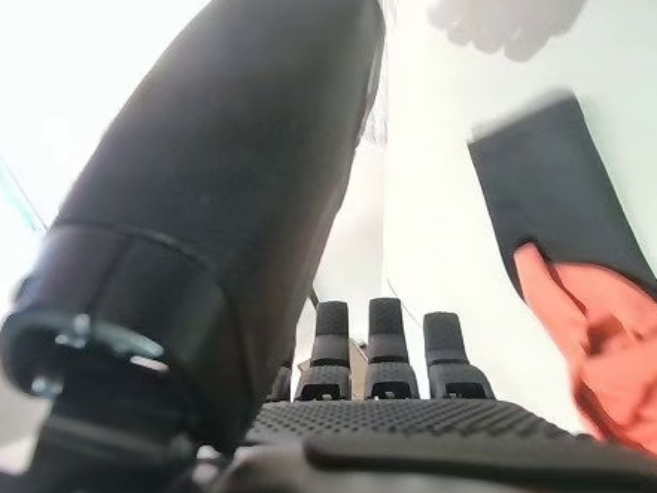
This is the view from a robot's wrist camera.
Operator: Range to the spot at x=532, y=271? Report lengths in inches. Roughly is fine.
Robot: Roughly 15 inches
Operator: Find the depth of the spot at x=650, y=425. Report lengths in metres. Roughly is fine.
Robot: Roughly 0.31 metres
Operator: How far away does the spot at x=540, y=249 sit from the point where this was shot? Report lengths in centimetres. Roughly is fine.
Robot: Roughly 39 centimetres
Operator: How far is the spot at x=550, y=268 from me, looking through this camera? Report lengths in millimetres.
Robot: Roughly 372 millimetres
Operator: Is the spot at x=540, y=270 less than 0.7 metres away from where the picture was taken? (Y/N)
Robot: Y
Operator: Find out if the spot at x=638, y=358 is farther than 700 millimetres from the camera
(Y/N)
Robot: N
